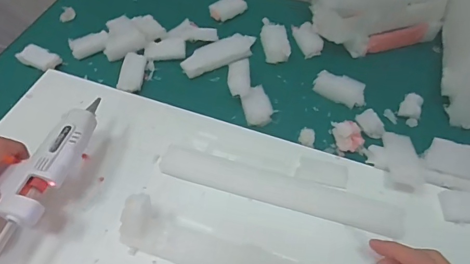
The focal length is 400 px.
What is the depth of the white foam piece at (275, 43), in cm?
55.0
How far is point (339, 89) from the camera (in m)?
0.491
